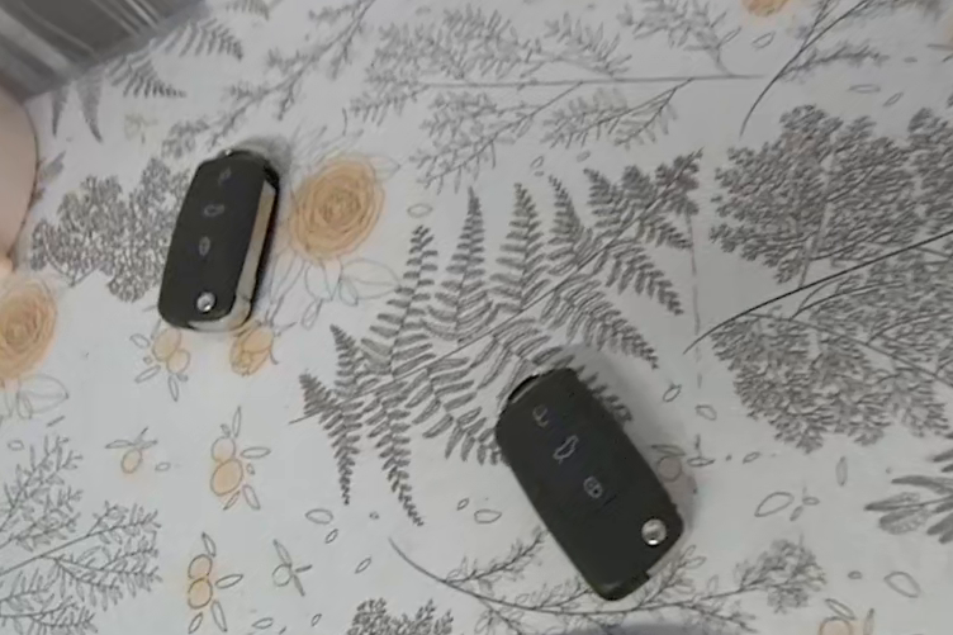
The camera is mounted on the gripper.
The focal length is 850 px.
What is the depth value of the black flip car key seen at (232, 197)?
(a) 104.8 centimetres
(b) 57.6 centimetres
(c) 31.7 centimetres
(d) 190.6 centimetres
c
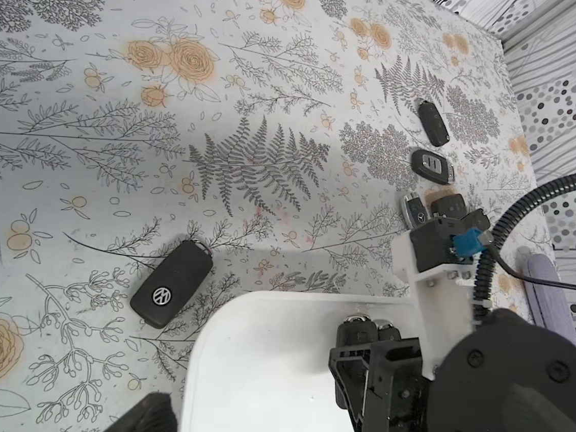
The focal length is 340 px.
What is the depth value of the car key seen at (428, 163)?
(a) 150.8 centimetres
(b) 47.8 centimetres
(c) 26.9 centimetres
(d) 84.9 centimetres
b
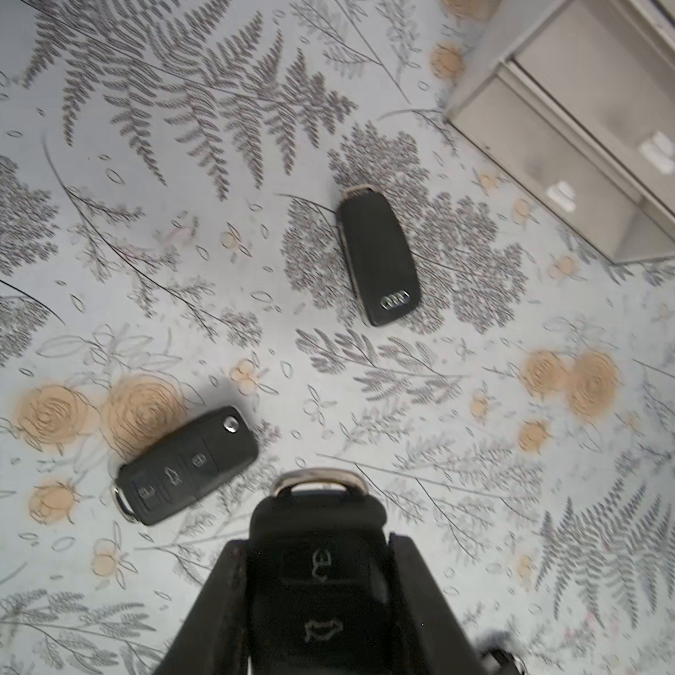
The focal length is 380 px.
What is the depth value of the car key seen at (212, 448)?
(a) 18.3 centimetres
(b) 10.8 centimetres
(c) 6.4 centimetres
a
